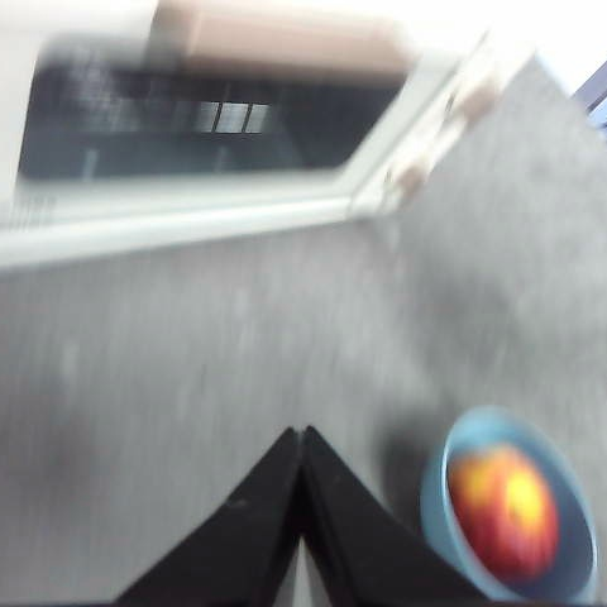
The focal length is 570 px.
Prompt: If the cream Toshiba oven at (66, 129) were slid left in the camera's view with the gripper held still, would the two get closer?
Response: no

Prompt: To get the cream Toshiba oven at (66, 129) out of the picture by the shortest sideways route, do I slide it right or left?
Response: left

